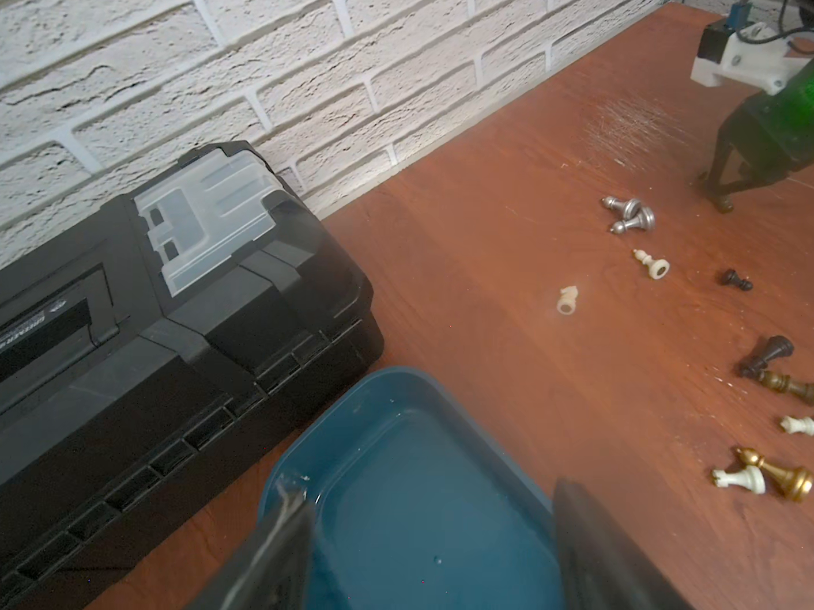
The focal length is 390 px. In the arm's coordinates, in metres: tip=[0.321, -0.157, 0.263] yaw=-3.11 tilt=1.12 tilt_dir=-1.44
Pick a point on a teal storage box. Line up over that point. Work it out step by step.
Teal storage box: at (407, 459)
Spot straight below the gripper: (502, 553)
Gap right in the picture ≈ -0.077 m
Gap up in the picture ≈ 0.064 m
Picture right, in the arm's axes = (cos(yaw), sin(yaw)) = (cos(-3.11), sin(-3.11)) = (-1.000, -0.032)
Picture up, in the arm's axes = (-sin(yaw), cos(yaw)) = (0.032, -1.000)
Move = gap right * picture right + gap up * picture up = -0.077 * (-1.000, -0.032) + 0.064 * (0.032, -1.000) = (0.079, -0.062) m
Goal = tip + move = (0.321, -0.157) + (0.079, -0.062) = (0.400, -0.219) m
Length of the move = sqrt(0.079^2 + (-0.062)^2) = 0.100 m
Lined up to begin with (within 0.02 m)? 0.100 >= 0.02, so no
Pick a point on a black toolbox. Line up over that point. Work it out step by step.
Black toolbox: at (88, 334)
Spot straight below the gripper: (502, 553)
Gap right in the picture ≈ -0.246 m
Gap up in the picture ≈ 0.104 m
Picture right, in the arm's axes = (cos(yaw), sin(yaw)) = (cos(-3.11), sin(-3.11)) = (-1.000, -0.032)
Picture up, in the arm's axes = (-sin(yaw), cos(yaw)) = (0.032, -1.000)
Move = gap right * picture right + gap up * picture up = -0.246 * (-1.000, -0.032) + 0.104 * (0.032, -1.000) = (0.249, -0.096) m
Goal = tip + move = (0.321, -0.157) + (0.249, -0.096) = (0.570, -0.253) m
Length of the move = sqrt(0.249^2 + (-0.096)^2) = 0.267 m
Lined up to begin with (within 0.02 m)? 0.267 >= 0.02, so no
